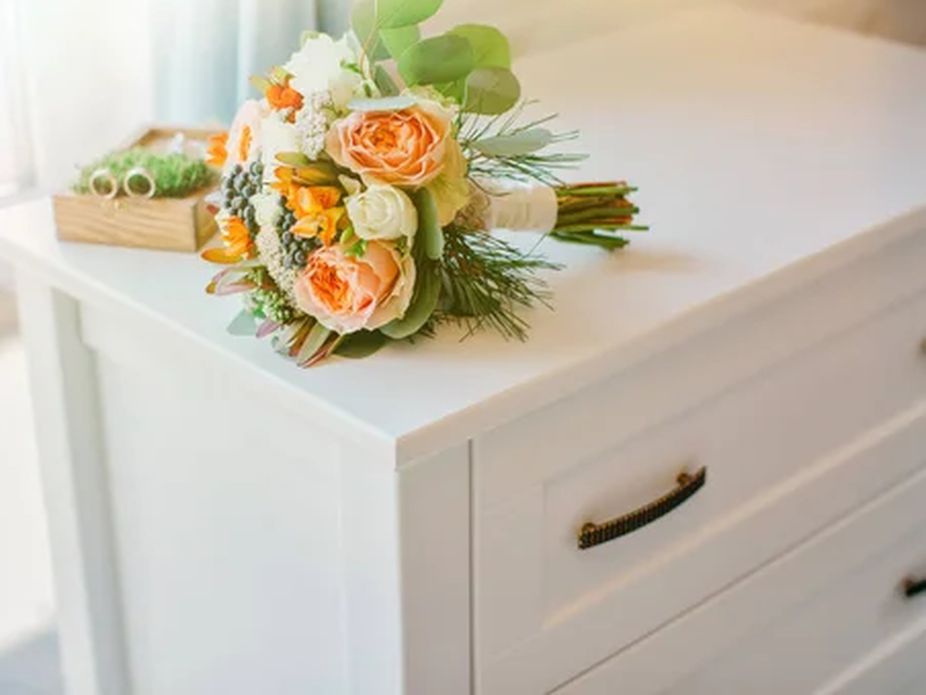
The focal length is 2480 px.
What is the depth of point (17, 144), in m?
2.117
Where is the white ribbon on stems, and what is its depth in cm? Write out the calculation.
Pixel: (517, 206)
Opposite edges: (474, 197), (558, 214)
Span in the image = √((558 - 474)² + (214 - 197)²) = 86 px
Physical span ≈ 5.8 cm
Distance = focal length · physical span / span in the image = 2480 · 5.8 / 86 = 167.3 cm
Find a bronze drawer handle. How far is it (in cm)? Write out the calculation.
Pixel: (642, 513)
Opposite edges: (578, 546), (705, 476)
Span in the image = √((705 - 578)² + (546 - 476)²) = 145 px
Physical span ≈ 9.9 cm
Distance = focal length · physical span / span in the image = 2480 · 9.9 / 145 = 169.3 cm
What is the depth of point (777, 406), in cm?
180.3
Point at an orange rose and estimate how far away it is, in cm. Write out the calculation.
Pixel: (394, 144)
Opposite edges: (326, 148), (453, 140)
Span in the image = √((453 - 326)² + (148 - 140)²) = 127 px
Physical span ≈ 7.8 cm
Distance = focal length · physical span / span in the image = 2480 · 7.8 / 127 = 152.3 cm
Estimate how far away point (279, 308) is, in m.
1.589
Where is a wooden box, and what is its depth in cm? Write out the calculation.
Pixel: (140, 210)
Opposite edges: (58, 234), (212, 185)
Span in the image = √((212 - 58)² + (234 - 185)²) = 162 px
Physical span ≈ 11.4 cm
Distance = focal length · physical span / span in the image = 2480 · 11.4 / 162 = 174.5 cm
